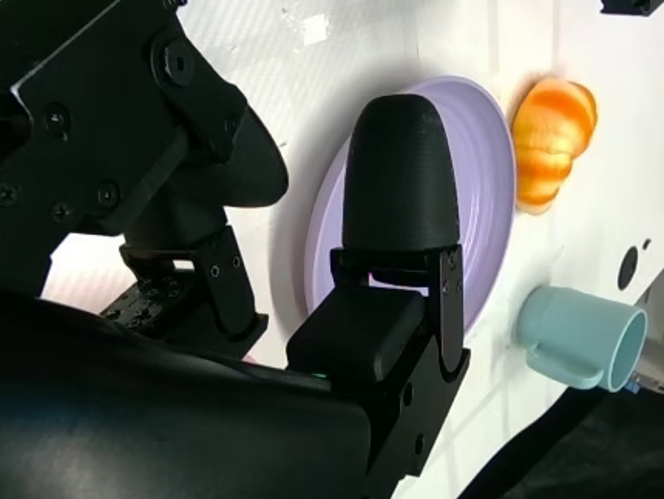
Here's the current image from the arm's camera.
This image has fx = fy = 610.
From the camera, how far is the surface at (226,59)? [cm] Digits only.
27.7
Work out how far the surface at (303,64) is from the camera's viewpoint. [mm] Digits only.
305
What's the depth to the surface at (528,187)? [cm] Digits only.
46.0
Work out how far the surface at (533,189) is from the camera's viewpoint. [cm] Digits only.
46.1
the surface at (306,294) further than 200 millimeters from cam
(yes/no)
Yes
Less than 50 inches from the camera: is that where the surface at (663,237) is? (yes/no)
Yes
